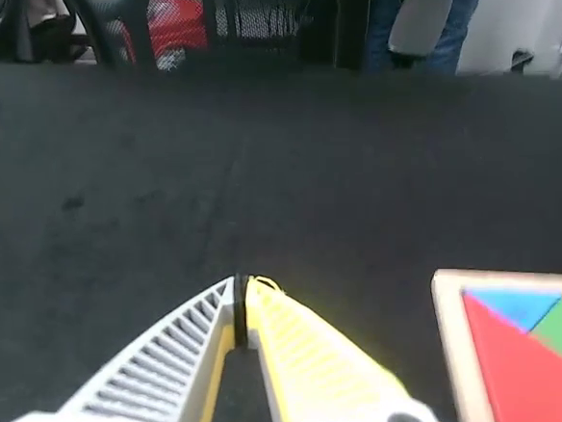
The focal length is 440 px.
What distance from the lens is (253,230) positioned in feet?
0.935

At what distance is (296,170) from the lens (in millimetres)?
329

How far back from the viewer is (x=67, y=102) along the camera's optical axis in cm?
40.2

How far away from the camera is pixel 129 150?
0.348 m

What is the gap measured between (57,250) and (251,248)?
124 millimetres

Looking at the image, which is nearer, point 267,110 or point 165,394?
point 165,394

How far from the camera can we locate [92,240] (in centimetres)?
28.0

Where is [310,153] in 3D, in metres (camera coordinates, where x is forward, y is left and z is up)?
(0.343, -0.023, 0.045)

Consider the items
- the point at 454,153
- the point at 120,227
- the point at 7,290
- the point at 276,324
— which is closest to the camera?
the point at 276,324

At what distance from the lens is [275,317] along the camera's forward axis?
4.41 inches

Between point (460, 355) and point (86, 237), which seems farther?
point (86, 237)

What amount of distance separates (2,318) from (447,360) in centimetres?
23.8

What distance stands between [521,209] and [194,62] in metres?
0.332

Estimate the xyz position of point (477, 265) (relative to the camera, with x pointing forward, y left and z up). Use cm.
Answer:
(26.1, -11.4, -3.2)

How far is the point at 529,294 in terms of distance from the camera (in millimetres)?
242

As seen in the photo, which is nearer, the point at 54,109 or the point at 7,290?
the point at 7,290

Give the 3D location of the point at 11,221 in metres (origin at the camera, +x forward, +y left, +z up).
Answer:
(0.293, 0.184, -0.007)

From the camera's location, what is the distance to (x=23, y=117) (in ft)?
1.262

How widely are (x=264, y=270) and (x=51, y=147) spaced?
0.217m

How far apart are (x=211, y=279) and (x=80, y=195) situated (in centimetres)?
12.8

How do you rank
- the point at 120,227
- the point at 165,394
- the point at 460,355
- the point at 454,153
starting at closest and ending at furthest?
1. the point at 165,394
2. the point at 460,355
3. the point at 120,227
4. the point at 454,153

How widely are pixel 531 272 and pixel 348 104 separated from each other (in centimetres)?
20.5

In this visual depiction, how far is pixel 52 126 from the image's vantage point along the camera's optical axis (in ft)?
1.226
